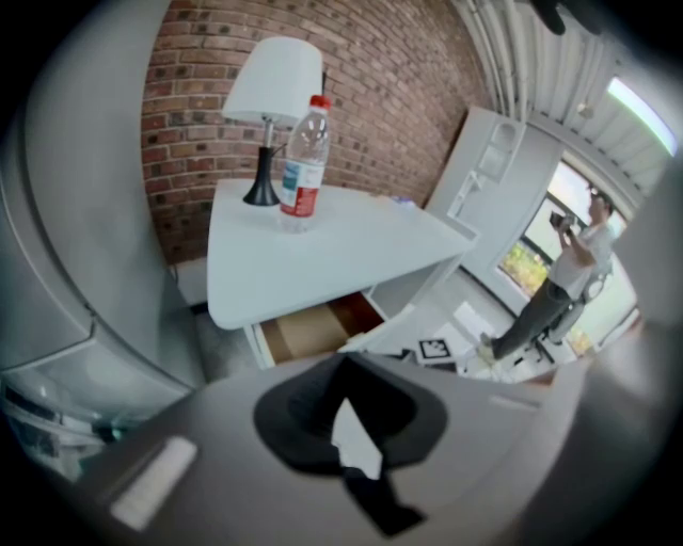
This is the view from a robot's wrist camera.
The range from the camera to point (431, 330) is 123.0 cm.
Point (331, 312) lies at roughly 50.7 cm from the camera.
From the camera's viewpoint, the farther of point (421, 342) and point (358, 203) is point (358, 203).
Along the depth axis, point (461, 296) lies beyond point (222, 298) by 164.2 cm.
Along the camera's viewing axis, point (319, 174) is 22.5 cm out.
